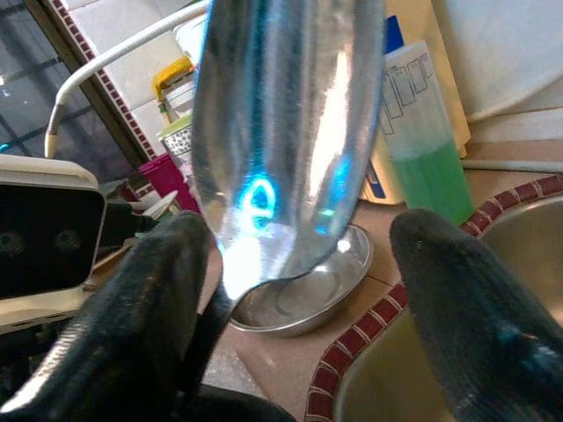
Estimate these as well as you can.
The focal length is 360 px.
Question: What's the distance to point <447, 290> from the camera position? Reply in plain English.
Answer: 71 millimeters, roughly.

Question: What's the camera's distance to point <304, 389>? Reply in plain English.
Answer: Its depth is about 262 millimeters.

Question: Depth estimate for point <369, 226>, please. Reply in plain English.
Answer: It's about 413 millimeters away.

